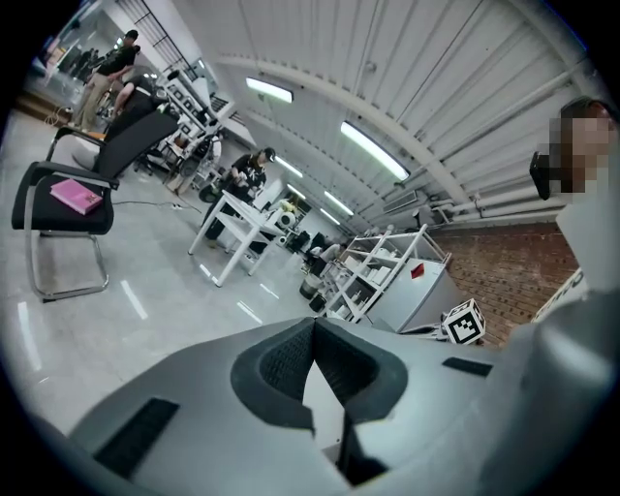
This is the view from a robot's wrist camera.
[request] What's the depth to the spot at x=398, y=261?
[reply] 167.0 centimeters.
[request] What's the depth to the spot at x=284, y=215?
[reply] 271.4 centimeters.
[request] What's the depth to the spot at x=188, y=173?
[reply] 211.4 centimeters.
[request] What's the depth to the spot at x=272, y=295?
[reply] 198.0 centimeters.
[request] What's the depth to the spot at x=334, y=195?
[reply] 477.0 centimeters.
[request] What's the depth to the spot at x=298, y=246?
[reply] 524.7 centimeters.
